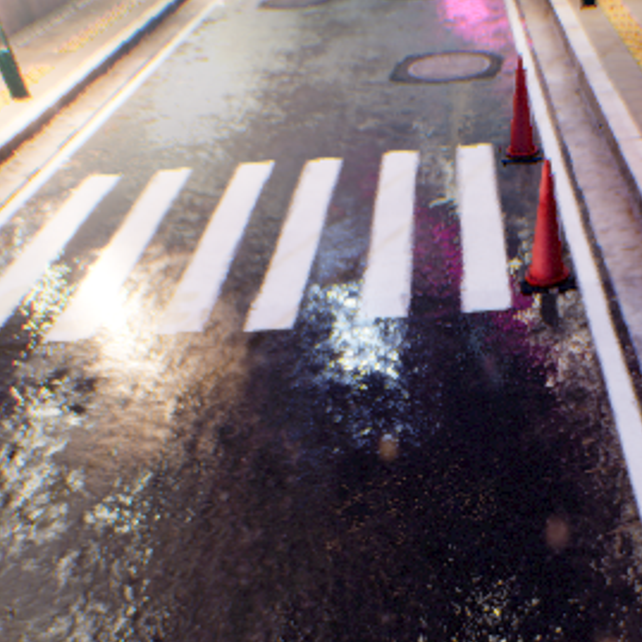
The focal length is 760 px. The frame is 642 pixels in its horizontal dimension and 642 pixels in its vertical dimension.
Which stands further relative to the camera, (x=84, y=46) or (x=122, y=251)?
(x=84, y=46)

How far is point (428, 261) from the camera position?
605 cm

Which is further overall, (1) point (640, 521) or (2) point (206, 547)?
(2) point (206, 547)

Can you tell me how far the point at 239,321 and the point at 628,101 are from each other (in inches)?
187

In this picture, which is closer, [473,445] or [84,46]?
[473,445]

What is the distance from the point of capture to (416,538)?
358cm

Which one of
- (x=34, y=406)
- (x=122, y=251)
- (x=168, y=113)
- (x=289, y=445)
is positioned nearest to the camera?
(x=289, y=445)

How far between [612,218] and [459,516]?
3.50 m

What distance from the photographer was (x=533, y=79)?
9598 mm

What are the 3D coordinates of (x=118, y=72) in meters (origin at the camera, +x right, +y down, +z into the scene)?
(-2.65, -3.25, 12.32)

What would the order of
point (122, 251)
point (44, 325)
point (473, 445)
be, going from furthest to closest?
1. point (122, 251)
2. point (44, 325)
3. point (473, 445)

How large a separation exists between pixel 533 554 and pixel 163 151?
6946 millimetres

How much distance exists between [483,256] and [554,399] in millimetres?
1908

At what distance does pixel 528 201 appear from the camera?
6.70m

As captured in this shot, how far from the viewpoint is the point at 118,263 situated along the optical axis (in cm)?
688

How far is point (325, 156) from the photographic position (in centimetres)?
835

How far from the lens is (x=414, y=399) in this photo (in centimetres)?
456

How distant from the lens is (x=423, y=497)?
12.5ft

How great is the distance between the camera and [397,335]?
205 inches

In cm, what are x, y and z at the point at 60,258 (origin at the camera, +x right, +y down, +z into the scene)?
(-209, -42, 714)

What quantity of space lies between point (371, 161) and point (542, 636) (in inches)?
231

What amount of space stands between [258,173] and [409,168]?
1503 mm

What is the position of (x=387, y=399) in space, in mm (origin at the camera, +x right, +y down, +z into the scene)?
(415, 488, 4606)
